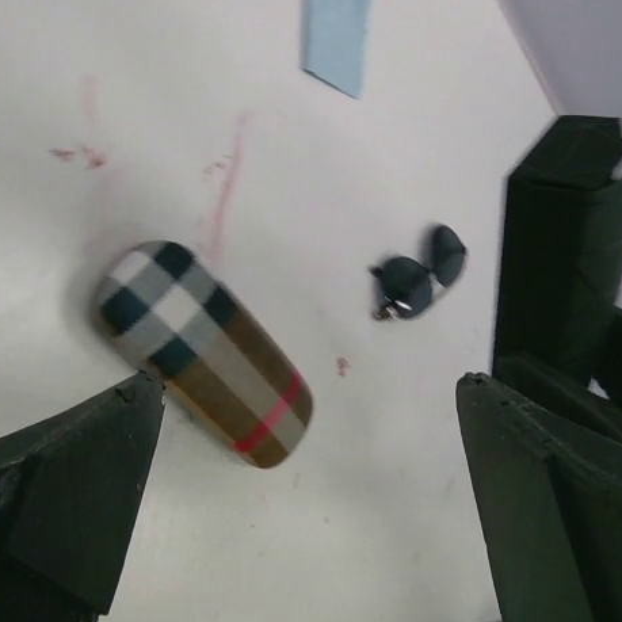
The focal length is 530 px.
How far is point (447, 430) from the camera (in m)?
0.55
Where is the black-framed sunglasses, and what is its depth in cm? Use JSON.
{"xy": [419, 275], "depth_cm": 46.4}
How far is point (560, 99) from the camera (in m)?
0.79
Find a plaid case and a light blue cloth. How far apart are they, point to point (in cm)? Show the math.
Plaid case: pixel (206, 355), depth ~ 27.1 cm
Light blue cloth: pixel (338, 37), depth ~ 39.4 cm
Gap across the image ~ 23.9 cm
Depth gap = 39.4 - 27.1 = 12.3 cm
Total distance = sqrt(gap across the image**2 + depth gap**2) = sqrt(23.9**2 + 12.3**2) = 26.9 cm
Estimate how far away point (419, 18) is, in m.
0.48
